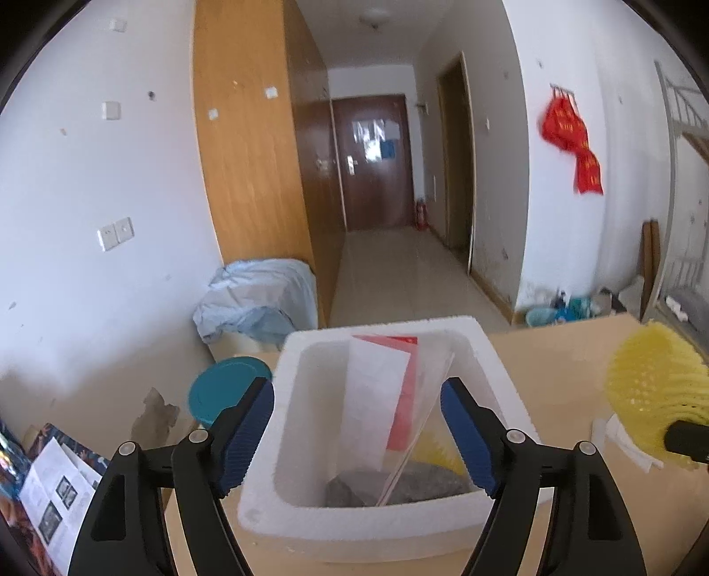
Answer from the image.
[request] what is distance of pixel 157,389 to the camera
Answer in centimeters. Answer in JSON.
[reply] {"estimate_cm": 89.4}
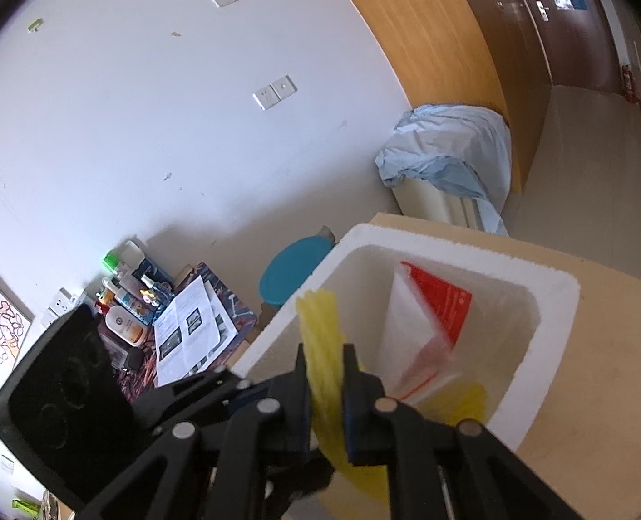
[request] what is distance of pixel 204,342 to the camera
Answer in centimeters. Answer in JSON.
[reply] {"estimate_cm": 52.3}
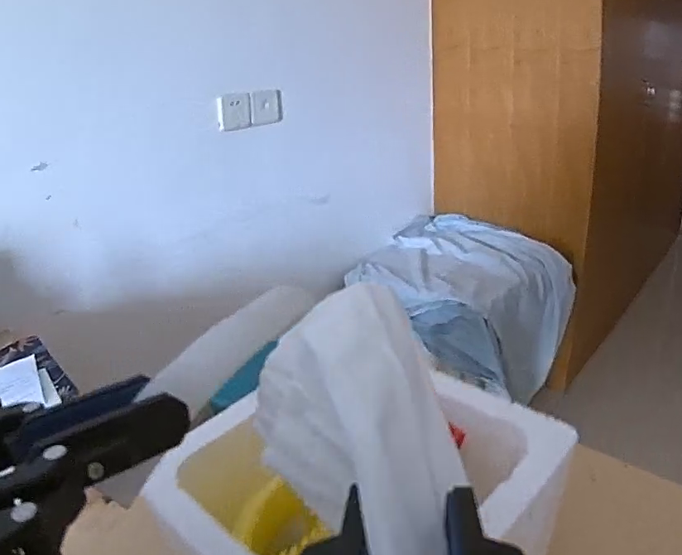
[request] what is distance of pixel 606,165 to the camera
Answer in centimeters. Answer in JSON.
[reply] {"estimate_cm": 147.5}
